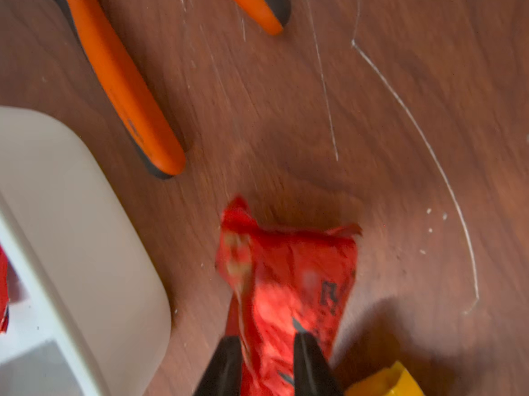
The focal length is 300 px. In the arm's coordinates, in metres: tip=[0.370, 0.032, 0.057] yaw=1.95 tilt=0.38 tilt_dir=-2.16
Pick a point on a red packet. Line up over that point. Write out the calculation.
Red packet: at (287, 272)
Where the gripper would land: (281, 326)
Error right in the image ~ 0.002 m
Error up in the image ~ 0.020 m
Image right, in the arm's axes = (cos(yaw), sin(yaw)) = (cos(1.95), sin(1.95)) = (-0.370, 0.929)
Image up, in the arm's axes = (-sin(yaw), cos(yaw)) = (-0.929, -0.370)
Move = error right * image right + error up * image up = 0.002 * (-0.370, 0.929) + 0.020 * (-0.929, -0.370) = (-0.019, -0.006) m
Target = tip + move = (0.370, 0.032) + (-0.019, -0.006) = (0.351, 0.026) m
Length of the move = sqrt((-0.019)**2 + (-0.006)**2) = 0.01992 m
Lined up before moving (within 0.02 m)? 0.01992 < 0.02, so yes
